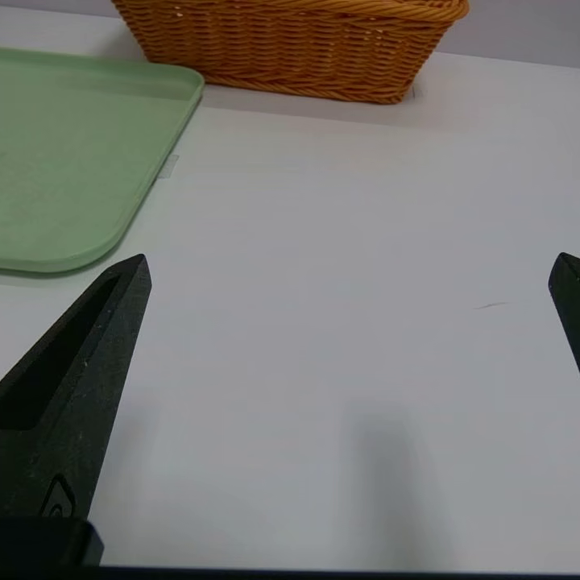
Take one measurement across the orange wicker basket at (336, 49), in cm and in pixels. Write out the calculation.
Real size ≈ 23.7 cm
Opposite edges: (145, 51), (430, 51)
Size in the image = 430 − 145 = 285 px
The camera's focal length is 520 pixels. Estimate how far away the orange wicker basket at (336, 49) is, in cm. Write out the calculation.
Depth = focal length × real size ÷ size in the image = 520 × 23.7 ÷ 285 = 43.2 cm
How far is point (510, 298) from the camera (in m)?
0.278
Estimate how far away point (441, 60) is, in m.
0.560
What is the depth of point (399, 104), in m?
0.460
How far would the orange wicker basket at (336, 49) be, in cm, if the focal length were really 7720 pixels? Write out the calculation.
Depth = focal length × real size ÷ size in the image = 7720 × 23.7 ÷ 285 = 642.0 cm
